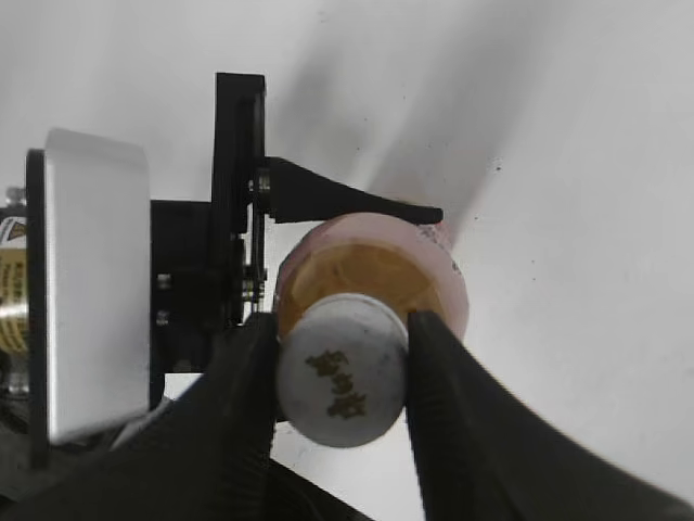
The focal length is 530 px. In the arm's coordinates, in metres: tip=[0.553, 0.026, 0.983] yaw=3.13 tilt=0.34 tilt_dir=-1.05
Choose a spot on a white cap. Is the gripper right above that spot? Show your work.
White cap: at (343, 357)
Going straight down, the gripper lands at: (344, 352)
Offset right in the picture ≈ 0.004 m
Offset up in the picture ≈ 0.007 m
Picture right, in the arm's axes = (cos(yaw), sin(yaw)) = (cos(3.13), sin(3.13)) = (-1.000, 0.012)
Picture up, in the arm's axes = (-sin(yaw), cos(yaw)) = (-0.012, -1.000)
Move = offset right × picture right + offset up × picture up = 0.004 × (-1.000, 0.012) + 0.007 × (-0.012, -1.000) = (-0.004, -0.007) m
Goal = tip + move = (0.553, 0.026) + (-0.004, -0.007) = (0.549, 0.019) m
Distance to move = √((-0.004)² + (-0.007)²) = 0.008 m
Lined up (within 0.02 m)? 0.008 < 0.02, so yes
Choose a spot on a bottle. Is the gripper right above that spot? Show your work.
Bottle: at (364, 270)
Going straight down, the gripper lands at: (344, 352)
Offset right in the picture ≈ 0.004 m
Offset up in the picture ≈ 0.017 m
Picture right, in the arm's axes = (cos(yaw), sin(yaw)) = (cos(3.13), sin(3.13)) = (-1.000, 0.012)
Picture up, in the arm's axes = (-sin(yaw), cos(yaw)) = (-0.012, -1.000)
Move = offset right × picture right + offset up × picture up = 0.004 × (-1.000, 0.012) + 0.017 × (-0.012, -1.000) = (-0.004, -0.017) m
Goal = tip + move = (0.553, 0.026) + (-0.004, -0.017) = (0.549, 0.009) m
Distance to move = √((-0.004)² + (-0.017)²) = 0.017 m
Lined up (within 0.02 m)? 0.017 < 0.02, so yes
